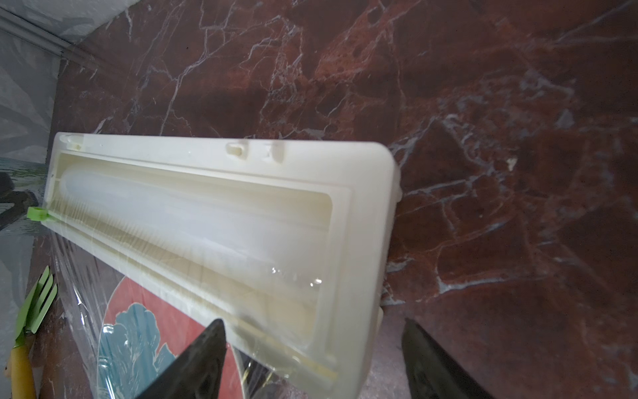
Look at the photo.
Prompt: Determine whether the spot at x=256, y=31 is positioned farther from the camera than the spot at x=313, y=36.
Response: Yes

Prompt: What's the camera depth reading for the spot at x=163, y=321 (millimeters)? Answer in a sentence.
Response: The camera's distance to the spot at x=163, y=321 comes out to 230 millimetres.

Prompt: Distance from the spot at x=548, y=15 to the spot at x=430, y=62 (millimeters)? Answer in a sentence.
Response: From the spot at x=430, y=62 to the spot at x=548, y=15 it is 58 millimetres.

